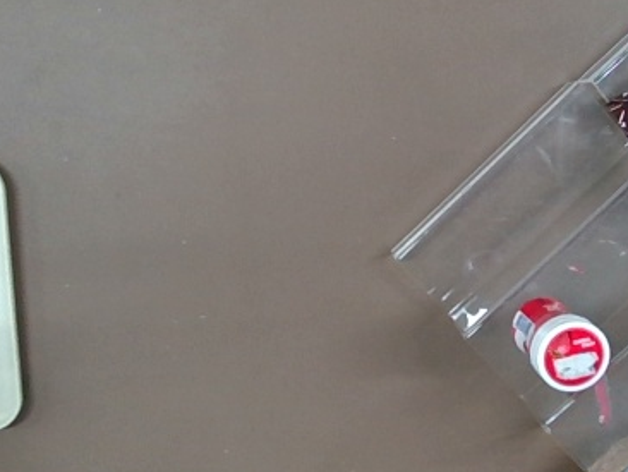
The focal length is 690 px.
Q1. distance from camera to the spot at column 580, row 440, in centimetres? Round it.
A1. 61 centimetres.

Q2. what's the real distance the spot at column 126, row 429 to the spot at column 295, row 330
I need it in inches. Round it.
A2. 8 inches.

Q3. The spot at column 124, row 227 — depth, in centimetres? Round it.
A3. 64 centimetres.

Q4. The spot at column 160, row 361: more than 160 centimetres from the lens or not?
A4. Nope.

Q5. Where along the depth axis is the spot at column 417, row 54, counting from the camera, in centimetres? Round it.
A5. 60 centimetres.

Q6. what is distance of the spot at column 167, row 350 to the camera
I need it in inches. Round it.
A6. 26 inches.

